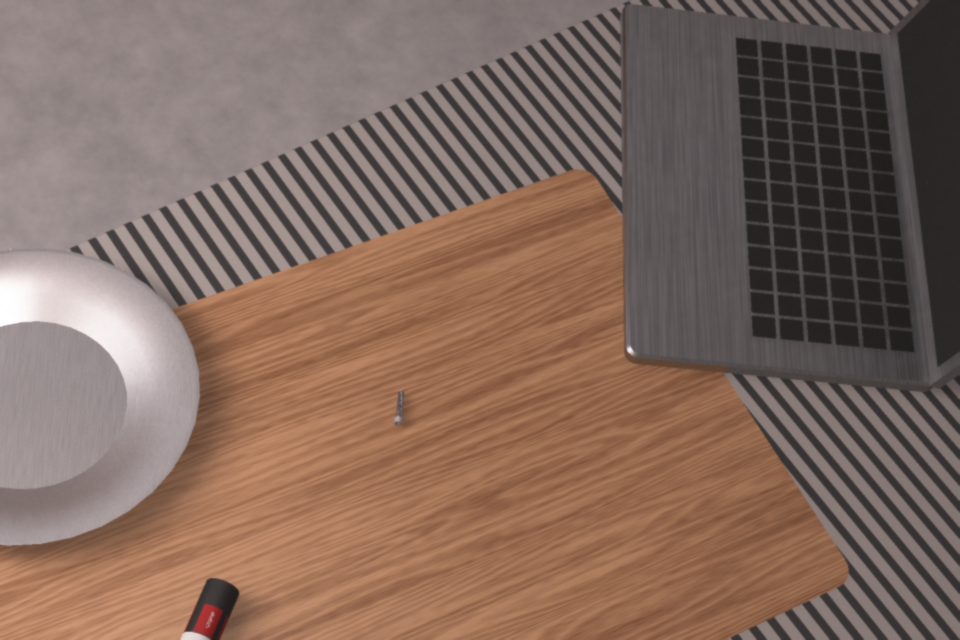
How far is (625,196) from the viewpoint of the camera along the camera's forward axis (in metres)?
1.258

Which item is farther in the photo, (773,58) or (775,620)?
(773,58)

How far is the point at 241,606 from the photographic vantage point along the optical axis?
1.070 metres

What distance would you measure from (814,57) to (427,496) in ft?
1.548

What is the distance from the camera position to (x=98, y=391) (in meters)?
1.130

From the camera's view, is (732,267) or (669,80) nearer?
(732,267)

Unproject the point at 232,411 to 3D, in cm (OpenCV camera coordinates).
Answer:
(-15.6, 5.8, 113.9)

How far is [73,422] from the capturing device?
1.116m

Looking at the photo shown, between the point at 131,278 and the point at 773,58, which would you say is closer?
the point at 131,278

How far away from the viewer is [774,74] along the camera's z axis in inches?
52.51

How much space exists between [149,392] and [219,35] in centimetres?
123.6

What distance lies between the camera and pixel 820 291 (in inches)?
48.54

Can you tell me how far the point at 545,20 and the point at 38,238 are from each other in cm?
72.5

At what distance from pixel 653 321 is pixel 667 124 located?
170mm

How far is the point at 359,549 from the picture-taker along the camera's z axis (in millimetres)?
1100

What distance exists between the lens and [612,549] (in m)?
1.122

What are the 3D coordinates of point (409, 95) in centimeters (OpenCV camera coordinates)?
(-8.9, -28.3, 227.7)
